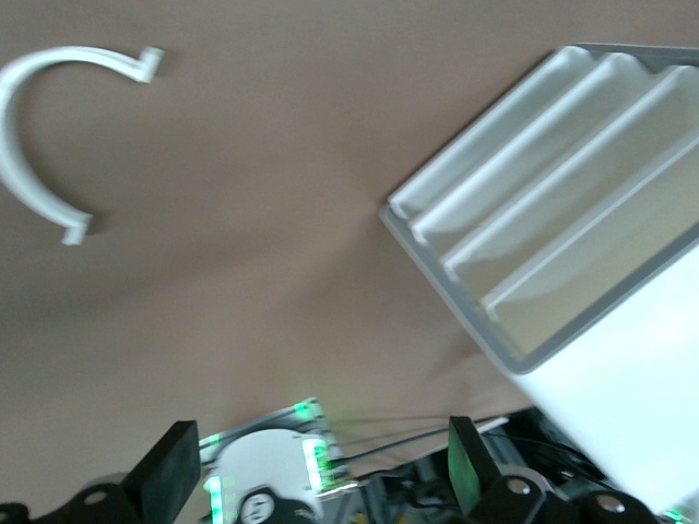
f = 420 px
Looking at this photo, would you say the spot at (89, 393) is nearer to the camera than the spot at (115, 139)?
A: Yes
B: No
=> B
Of the two, the spot at (344, 419) and the spot at (626, 234), which is closest to the camera?
A: the spot at (626, 234)
B: the spot at (344, 419)
=> A
How far away does the spot at (356, 357) sit from the point where this was shot?
A: 13.5 inches
B: 24.0 inches
=> B
Give me the range from the camera to the spot at (356, 347).
A: 11.5 inches
B: 23.6 inches
=> B
